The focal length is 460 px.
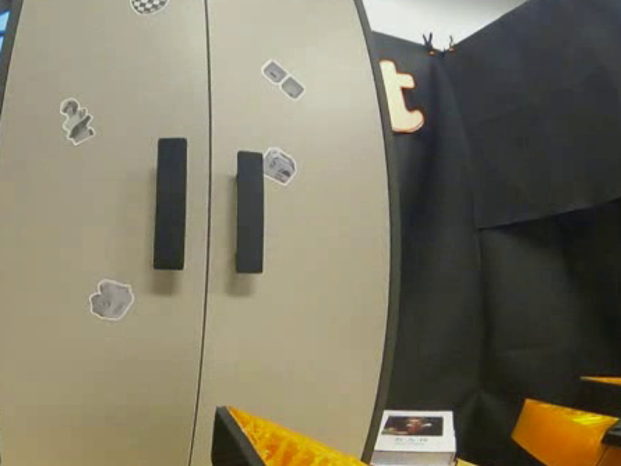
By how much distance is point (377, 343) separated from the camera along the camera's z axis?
1.516 feet

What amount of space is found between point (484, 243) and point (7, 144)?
1.14 m

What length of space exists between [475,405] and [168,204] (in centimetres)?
112.3

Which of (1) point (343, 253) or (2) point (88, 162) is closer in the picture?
(2) point (88, 162)

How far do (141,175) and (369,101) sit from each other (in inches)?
10.49

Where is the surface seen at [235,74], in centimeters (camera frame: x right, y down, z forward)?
(-6.3, -17.0, 39.9)

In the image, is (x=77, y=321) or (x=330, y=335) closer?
(x=77, y=321)

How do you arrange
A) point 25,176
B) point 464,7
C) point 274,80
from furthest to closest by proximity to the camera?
point 464,7 → point 274,80 → point 25,176

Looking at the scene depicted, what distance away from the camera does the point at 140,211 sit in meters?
0.35

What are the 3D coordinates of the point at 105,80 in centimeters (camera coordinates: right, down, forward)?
(-17.5, -16.0, 35.0)

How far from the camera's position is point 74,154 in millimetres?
335

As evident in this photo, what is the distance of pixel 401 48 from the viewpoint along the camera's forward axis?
4.028 ft

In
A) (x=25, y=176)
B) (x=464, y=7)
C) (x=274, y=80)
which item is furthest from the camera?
(x=464, y=7)

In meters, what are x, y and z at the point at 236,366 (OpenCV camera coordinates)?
(-0.060, 0.136, 0.385)

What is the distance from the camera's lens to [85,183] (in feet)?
1.11

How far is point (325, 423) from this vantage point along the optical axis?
0.43 m

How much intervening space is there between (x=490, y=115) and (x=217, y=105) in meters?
1.00

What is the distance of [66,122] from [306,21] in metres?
0.29

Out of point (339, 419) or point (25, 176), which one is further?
point (339, 419)

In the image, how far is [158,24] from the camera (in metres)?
0.37

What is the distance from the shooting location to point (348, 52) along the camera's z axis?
46.9 cm

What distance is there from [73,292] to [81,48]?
26.0 centimetres

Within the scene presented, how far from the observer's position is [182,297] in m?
0.36
